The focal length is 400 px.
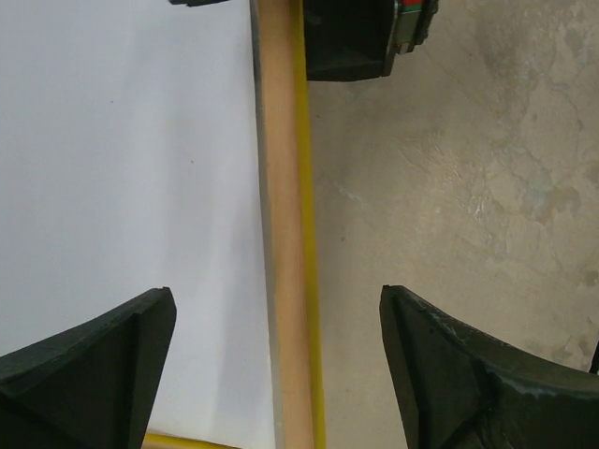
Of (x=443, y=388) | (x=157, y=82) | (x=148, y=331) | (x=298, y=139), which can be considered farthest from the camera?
(x=157, y=82)

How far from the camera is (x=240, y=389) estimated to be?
307mm

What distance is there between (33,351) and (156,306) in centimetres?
4.4

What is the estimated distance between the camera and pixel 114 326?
101 mm

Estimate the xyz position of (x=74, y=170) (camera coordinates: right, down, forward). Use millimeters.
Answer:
(-164, -39, 291)

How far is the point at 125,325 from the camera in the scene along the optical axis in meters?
0.107

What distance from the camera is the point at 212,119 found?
0.294m

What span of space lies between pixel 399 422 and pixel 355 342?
75mm

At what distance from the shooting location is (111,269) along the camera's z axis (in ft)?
0.972

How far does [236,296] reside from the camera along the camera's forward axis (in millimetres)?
302

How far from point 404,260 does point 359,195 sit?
61 mm

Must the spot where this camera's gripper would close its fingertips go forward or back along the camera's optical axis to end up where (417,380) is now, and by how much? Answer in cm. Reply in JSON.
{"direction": "back", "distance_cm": 3.5}

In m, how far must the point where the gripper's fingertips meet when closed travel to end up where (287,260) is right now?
0.028

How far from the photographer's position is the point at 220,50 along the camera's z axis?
291 millimetres

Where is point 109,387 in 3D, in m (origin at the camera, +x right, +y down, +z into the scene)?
(-0.047, 0.040, 0.098)

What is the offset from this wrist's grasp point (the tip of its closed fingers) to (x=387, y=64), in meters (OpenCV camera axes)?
(0.051, -0.105, 0.050)

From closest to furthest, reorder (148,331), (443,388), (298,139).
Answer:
(443,388) < (148,331) < (298,139)

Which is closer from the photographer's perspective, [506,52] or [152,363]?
[152,363]

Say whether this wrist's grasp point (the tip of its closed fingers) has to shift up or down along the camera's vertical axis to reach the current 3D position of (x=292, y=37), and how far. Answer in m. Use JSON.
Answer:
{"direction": "up", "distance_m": 0.107}

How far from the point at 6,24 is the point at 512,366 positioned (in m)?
0.364

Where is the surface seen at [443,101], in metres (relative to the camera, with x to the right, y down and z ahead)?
(0.108, -0.093, 0.303)

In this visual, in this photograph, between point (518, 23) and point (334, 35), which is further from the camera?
point (518, 23)

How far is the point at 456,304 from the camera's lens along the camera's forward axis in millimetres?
313

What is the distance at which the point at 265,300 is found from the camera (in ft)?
0.993

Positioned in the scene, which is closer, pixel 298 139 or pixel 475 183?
pixel 298 139

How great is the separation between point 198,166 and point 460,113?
0.659 ft

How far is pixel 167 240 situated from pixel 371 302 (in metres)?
0.161
